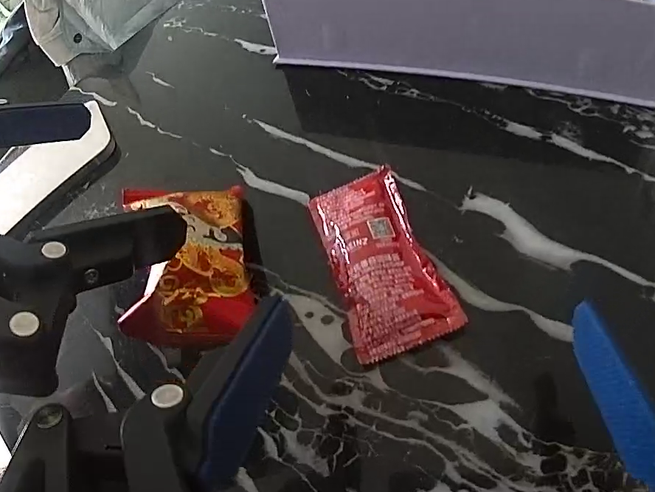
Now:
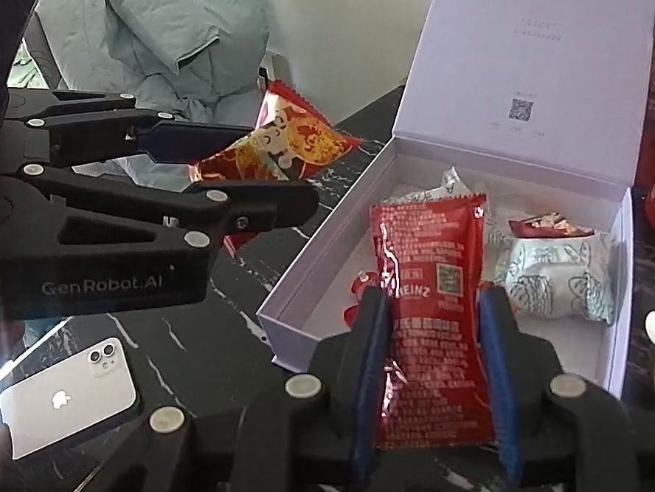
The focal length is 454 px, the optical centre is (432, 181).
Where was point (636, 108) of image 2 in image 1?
out of view
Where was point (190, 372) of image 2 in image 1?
[176, 102]
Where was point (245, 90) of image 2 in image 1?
out of view
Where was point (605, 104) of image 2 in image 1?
out of view
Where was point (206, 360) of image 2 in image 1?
[195, 86]
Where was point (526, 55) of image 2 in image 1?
out of view
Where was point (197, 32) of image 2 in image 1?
out of view
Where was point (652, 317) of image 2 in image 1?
out of view
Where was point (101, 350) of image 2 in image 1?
hidden
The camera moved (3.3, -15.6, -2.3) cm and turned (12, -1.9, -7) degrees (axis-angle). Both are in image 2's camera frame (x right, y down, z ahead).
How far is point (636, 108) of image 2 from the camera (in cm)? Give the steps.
In image 1: out of view, so can't triangulate
Depth ≈ 37.6 cm
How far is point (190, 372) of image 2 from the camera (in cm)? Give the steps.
In image 1: (176, 102)
Lens distortion: too large to triangulate
Depth ≈ 28.0 cm
